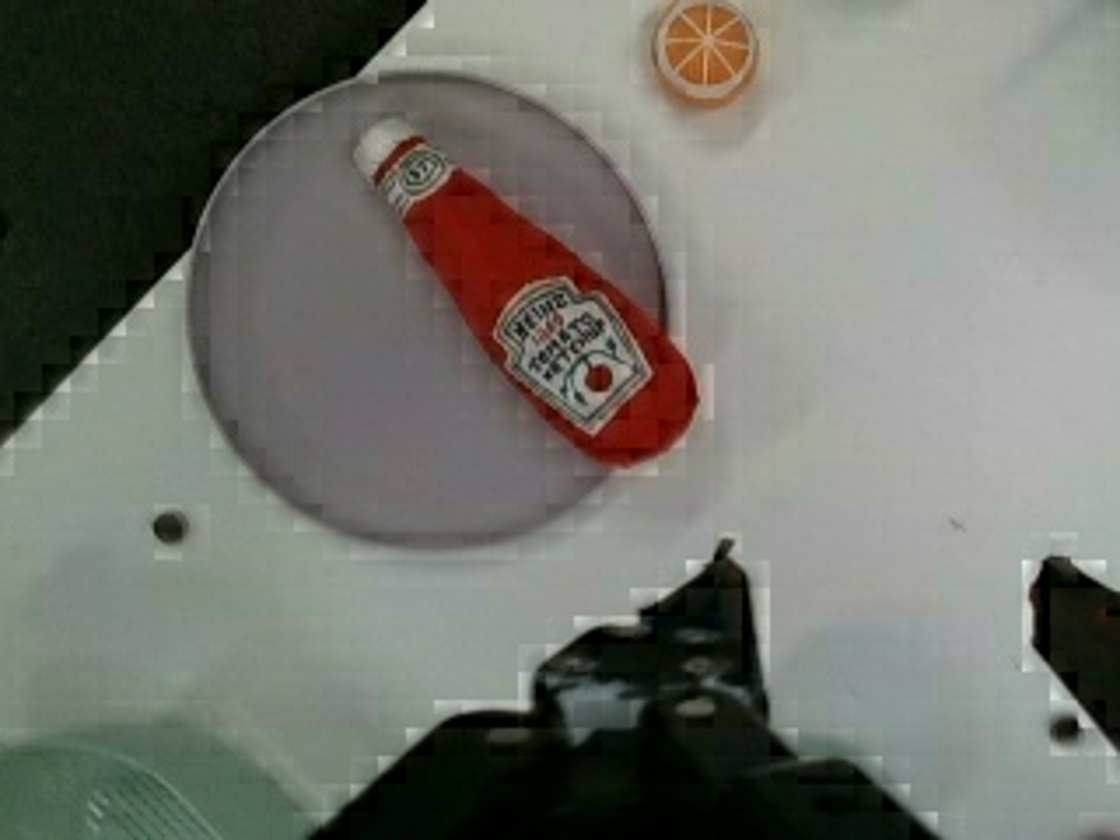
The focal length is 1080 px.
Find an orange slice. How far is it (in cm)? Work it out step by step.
Position in the image: (705, 47)
Edges: (656, 54), (754, 54)
Span in the image = 754 − 656 = 98 px
True span ≈ 4.8 cm
Distance from the camera = focal length × true span ÷ span in the image = 1080 × 4.8 ÷ 98 = 52.9 cm
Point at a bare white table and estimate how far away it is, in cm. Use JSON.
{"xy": [911, 316], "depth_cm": 55.8}
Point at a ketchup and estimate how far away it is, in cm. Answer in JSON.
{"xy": [533, 299], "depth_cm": 50.0}
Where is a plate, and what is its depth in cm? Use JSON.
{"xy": [299, 404], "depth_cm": 52.4}
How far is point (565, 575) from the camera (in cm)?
55.8
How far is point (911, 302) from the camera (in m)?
0.557
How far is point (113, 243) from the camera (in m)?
1.306
